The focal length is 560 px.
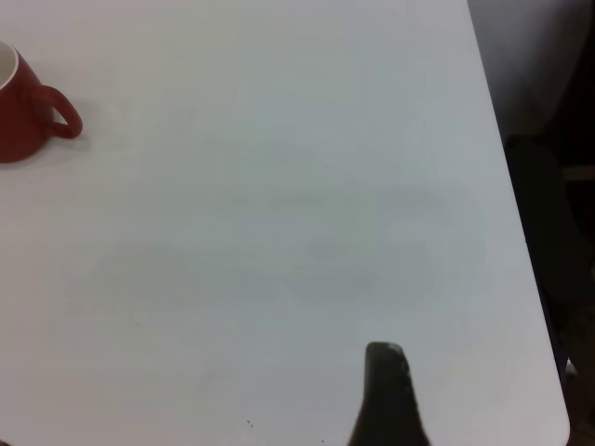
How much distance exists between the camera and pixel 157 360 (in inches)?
18.04

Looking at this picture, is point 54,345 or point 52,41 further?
point 52,41

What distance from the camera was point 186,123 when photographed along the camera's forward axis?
0.574 m

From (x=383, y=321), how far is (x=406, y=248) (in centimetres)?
7.5

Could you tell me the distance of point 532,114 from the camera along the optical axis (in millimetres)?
1046

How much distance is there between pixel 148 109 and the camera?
58.1 centimetres

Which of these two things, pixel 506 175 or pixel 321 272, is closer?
pixel 321 272

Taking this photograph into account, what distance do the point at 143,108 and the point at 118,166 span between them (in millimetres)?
74

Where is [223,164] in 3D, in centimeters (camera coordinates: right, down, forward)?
(-6.7, -6.1, 55.1)

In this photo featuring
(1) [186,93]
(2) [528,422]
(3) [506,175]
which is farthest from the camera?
(1) [186,93]

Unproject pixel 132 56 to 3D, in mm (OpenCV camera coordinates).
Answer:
(-172, -185, 615)

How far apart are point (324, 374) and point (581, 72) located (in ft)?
2.315

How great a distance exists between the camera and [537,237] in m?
0.805

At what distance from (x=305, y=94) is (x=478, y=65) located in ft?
0.638

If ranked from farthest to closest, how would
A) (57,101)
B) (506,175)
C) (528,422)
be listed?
1. (506,175)
2. (57,101)
3. (528,422)

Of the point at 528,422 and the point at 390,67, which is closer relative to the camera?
the point at 528,422

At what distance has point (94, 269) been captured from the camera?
0.495 meters

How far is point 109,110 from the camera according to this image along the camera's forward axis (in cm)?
57.9

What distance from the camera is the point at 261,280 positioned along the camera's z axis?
494 millimetres

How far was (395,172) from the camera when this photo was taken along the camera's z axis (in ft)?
1.811

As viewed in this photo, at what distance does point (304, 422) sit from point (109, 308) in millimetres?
187

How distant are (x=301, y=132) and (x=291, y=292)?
174 mm

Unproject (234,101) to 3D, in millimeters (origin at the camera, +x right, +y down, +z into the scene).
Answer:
(-60, -131, 589)
